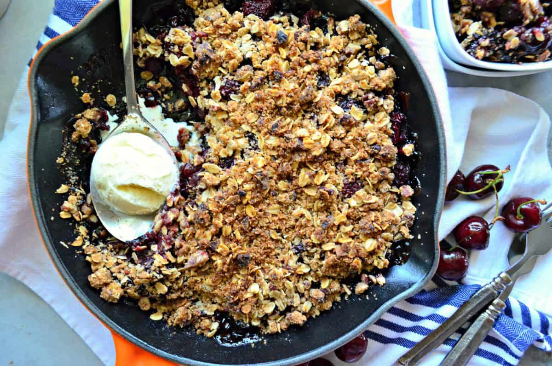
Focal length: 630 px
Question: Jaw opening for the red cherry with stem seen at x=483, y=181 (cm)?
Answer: about 2.2 cm

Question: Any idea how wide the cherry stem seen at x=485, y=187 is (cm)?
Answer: about 0.2 cm

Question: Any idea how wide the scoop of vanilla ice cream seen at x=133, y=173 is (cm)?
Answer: about 5.2 cm

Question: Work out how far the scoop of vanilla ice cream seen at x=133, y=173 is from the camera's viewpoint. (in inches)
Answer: about 15.5 in

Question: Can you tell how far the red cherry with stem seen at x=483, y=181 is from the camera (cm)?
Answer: about 44.5 cm

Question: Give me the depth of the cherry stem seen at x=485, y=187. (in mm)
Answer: about 439 mm

